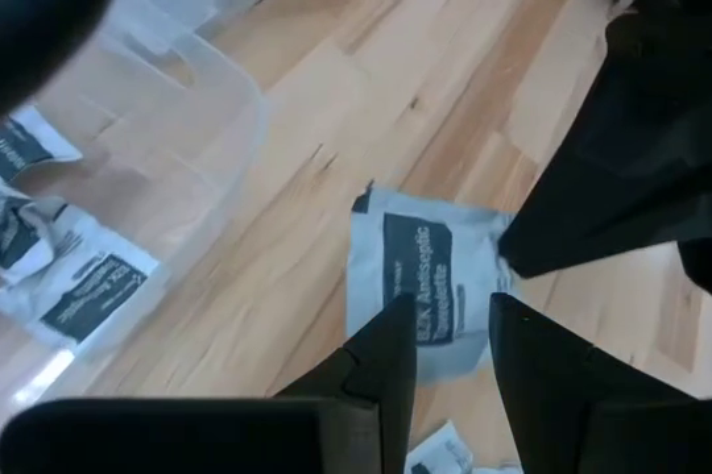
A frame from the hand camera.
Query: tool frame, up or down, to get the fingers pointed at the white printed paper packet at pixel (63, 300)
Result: down
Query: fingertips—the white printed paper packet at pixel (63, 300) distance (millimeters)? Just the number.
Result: 165
